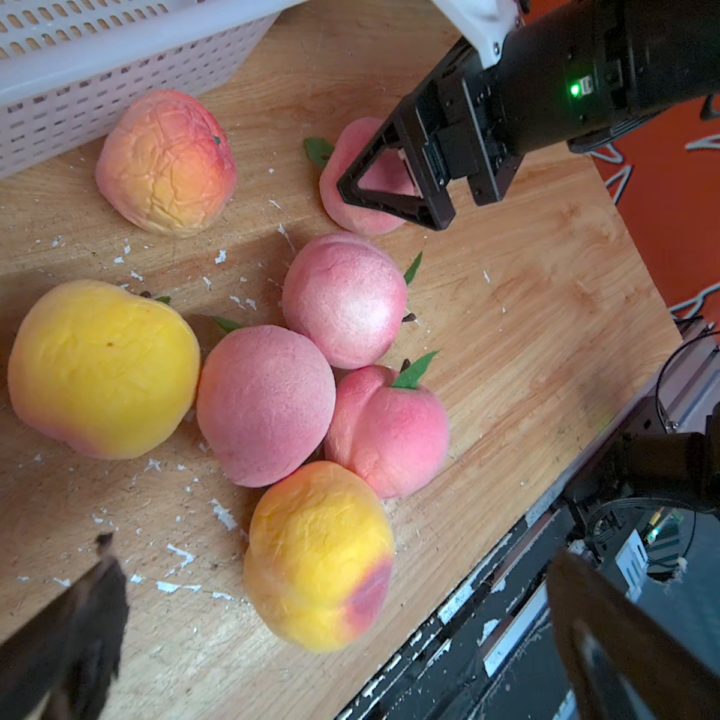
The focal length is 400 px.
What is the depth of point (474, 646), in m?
0.289
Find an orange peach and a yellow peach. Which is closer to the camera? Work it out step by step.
Orange peach: pixel (166, 166), depth ≈ 20.3 cm
Yellow peach: pixel (106, 351), depth ≈ 16.4 cm
Depths: 16.4 < 20.3
Closer: yellow peach
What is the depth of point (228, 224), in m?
0.280
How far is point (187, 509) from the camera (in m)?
0.227
